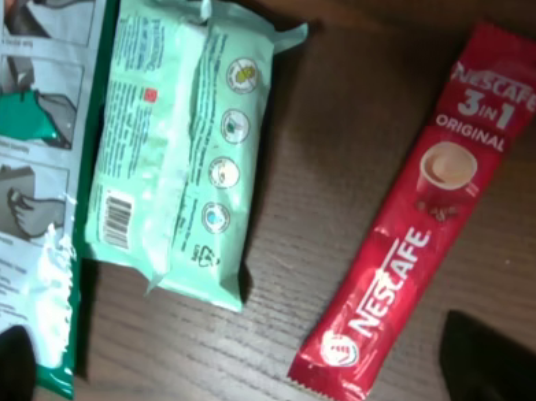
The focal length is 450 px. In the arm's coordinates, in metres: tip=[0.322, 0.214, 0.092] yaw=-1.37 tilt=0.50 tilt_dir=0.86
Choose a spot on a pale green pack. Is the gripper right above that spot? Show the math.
Pale green pack: at (177, 160)
Going straight down, the gripper lands at: (302, 266)
Error right in the picture ≈ -0.048 m
Error up in the picture ≈ 0.045 m
Picture right, in the arm's axes = (cos(yaw), sin(yaw)) = (cos(-1.37), sin(-1.37)) = (0.199, -0.980)
Picture up, in the arm's axes = (-sin(yaw), cos(yaw)) = (0.980, 0.199)
Move = error right × picture right + error up × picture up = -0.048 × (0.199, -0.980) + 0.045 × (0.980, 0.199) = (0.035, 0.056) m
New position = tip + move = (0.322, 0.214) + (0.035, 0.056) = (0.357, 0.270) m
Length of the move = √(0.035² + 0.056²) = 0.066 m
Lined up (within 0.02 m)? 0.066 ≥ 0.02, so no
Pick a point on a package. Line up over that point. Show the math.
Package: at (509, 71)
Going straight down, the gripper lands at: (302, 266)
Error right in the picture ≈ 0.073 m
Error up in the picture ≈ 0.076 m
Picture right, in the arm's axes = (cos(yaw), sin(yaw)) = (cos(-1.37), sin(-1.37)) = (0.199, -0.980)
Picture up, in the arm's axes = (-sin(yaw), cos(yaw)) = (0.980, 0.199)
Move = error right × picture right + error up × picture up = 0.073 × (0.199, -0.980) + 0.076 × (0.980, 0.199) = (0.089, -0.056) m
New position = tip + move = (0.322, 0.214) + (0.089, -0.056) = (0.411, 0.158) m
Length of the move = √(0.089² + (-0.056)²) = 0.105 m
Lined up already (within 0.02 m)? 0.105 ≥ 0.02, so no
